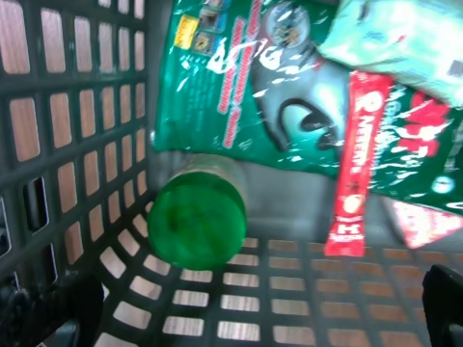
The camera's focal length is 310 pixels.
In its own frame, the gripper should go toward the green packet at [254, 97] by 0.008 m left and 0.018 m up.
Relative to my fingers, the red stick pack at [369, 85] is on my right.
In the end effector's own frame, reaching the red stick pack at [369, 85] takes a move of 0.081 m right, 0.028 m up and 0.177 m forward.
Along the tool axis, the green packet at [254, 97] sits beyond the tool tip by 0.173 m.
